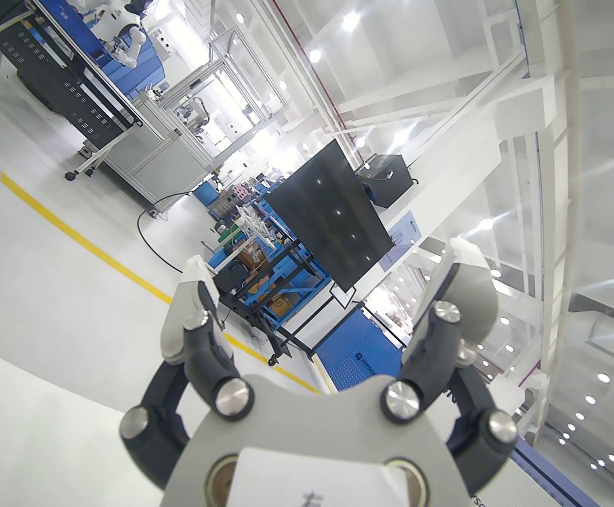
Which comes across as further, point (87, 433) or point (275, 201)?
point (275, 201)

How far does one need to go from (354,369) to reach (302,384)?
773mm

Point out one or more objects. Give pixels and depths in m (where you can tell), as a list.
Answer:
- black panel (331, 216): 2.209 m
- black cable (147, 244)
- blue board (364, 356): 3.031 m
- table (48, 408)

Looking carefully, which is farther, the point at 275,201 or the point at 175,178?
the point at 175,178

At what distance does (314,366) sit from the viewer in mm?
3369

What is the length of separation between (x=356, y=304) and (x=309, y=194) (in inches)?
86.84

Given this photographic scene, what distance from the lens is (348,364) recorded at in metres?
3.070

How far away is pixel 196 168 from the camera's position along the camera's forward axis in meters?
2.433

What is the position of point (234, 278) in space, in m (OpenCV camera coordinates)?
(-0.803, 0.330, 2.206)

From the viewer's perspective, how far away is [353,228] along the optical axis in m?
2.369

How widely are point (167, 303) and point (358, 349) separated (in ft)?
8.076

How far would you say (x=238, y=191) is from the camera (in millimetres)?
4853

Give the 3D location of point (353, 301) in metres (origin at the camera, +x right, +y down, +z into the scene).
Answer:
(0.531, 0.832, 3.383)

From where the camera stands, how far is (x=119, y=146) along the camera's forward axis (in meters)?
2.054

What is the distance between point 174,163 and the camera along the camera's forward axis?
2.320 meters

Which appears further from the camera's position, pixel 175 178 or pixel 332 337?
pixel 332 337

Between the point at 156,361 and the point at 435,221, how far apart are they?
3.716 m

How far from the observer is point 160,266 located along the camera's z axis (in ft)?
6.238
